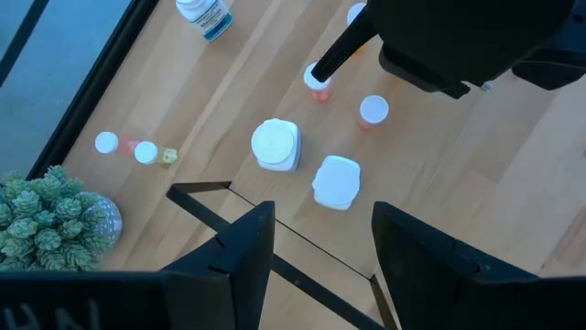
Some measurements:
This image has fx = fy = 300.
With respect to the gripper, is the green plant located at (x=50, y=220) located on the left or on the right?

left

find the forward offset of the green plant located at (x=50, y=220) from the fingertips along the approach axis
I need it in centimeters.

approx. 17.7 cm

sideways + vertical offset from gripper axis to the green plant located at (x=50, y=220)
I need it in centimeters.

27.2 cm left and 10.4 cm down

